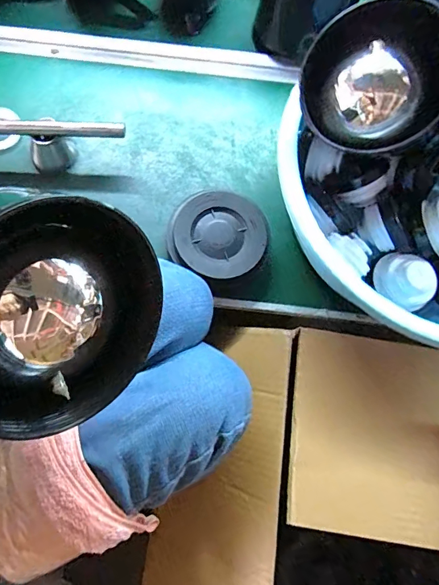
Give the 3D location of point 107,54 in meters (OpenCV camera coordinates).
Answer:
(-0.166, -0.352, 0.572)

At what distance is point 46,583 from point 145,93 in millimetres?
676

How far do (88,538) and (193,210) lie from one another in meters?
0.347

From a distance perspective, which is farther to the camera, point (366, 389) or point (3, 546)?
point (366, 389)

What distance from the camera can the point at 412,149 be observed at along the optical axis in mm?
523

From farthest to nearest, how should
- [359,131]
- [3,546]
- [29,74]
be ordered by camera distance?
[29,74], [359,131], [3,546]

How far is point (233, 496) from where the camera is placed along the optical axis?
19.90 inches

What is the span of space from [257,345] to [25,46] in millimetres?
537

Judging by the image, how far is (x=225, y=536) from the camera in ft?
1.669

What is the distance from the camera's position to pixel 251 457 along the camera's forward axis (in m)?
0.497

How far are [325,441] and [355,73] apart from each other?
376 millimetres

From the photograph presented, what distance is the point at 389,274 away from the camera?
0.530 metres

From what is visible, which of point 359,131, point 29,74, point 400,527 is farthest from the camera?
point 29,74

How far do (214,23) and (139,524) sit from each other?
2.152 feet

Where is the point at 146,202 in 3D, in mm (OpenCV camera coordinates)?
(-100, -123, 539)

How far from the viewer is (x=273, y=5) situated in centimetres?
57.0

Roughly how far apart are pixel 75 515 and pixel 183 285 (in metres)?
0.218

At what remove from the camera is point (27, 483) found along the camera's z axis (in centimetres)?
35.9

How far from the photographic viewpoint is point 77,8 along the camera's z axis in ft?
2.057

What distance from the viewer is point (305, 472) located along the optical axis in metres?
0.474

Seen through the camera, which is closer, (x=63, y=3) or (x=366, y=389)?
(x=366, y=389)

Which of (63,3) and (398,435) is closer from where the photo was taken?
(398,435)

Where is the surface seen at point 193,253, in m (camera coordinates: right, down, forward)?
(-0.034, -0.049, 0.491)
